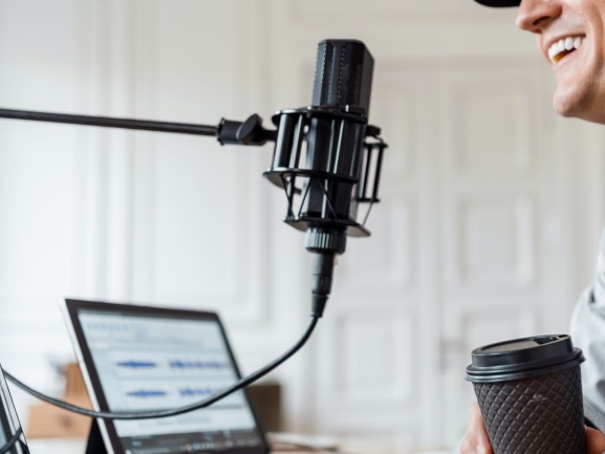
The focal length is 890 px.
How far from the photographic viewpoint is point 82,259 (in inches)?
141

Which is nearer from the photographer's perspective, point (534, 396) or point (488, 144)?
point (534, 396)

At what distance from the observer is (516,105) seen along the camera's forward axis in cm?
361

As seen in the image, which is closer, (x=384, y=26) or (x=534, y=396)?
(x=534, y=396)

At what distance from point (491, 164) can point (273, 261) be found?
3.17 ft

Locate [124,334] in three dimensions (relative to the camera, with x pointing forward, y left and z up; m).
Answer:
(1.18, 0.24, -0.14)

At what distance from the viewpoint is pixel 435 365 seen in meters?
3.49

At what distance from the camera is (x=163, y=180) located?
143 inches

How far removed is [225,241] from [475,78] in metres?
1.21

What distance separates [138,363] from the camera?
1.17 meters

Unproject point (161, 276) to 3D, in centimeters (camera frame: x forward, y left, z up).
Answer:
(357, 57, -20)

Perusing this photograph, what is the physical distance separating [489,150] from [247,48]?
3.52 feet

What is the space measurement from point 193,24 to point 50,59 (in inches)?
24.0

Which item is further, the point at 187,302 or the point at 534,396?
the point at 187,302

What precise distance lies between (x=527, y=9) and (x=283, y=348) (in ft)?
7.94

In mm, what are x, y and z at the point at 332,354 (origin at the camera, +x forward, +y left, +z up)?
(3500, -121, -507)

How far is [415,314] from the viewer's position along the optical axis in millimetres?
3525

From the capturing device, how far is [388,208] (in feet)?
11.7

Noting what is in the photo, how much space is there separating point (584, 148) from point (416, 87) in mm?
711

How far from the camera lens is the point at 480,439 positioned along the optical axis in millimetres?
783

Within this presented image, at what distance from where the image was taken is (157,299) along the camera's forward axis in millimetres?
3557
